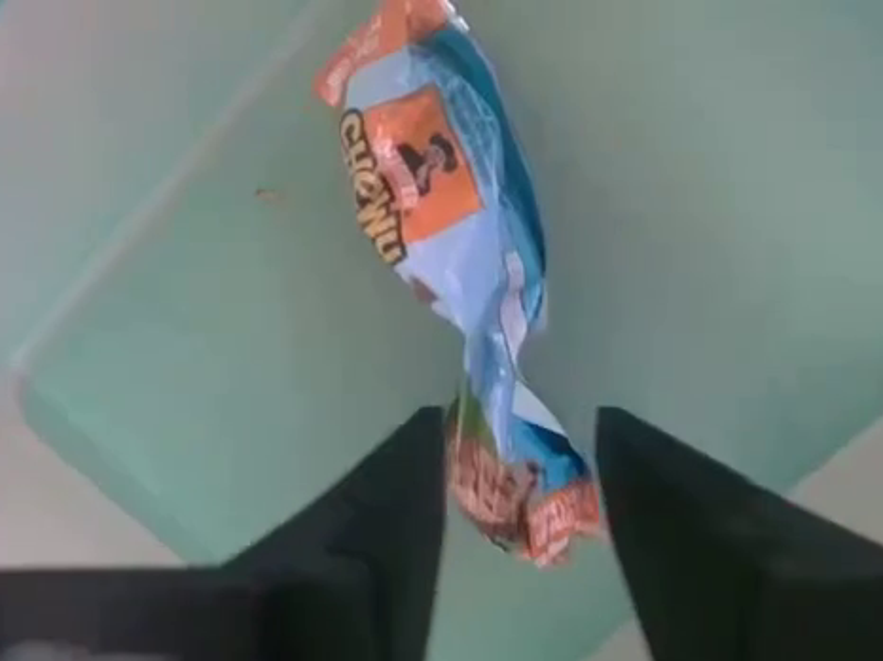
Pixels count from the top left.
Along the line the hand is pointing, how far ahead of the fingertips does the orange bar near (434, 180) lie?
I'd say 2.1 centimeters.
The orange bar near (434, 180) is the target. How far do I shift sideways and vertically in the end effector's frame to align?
Go 1.5 centimeters left and 4.3 centimeters up.
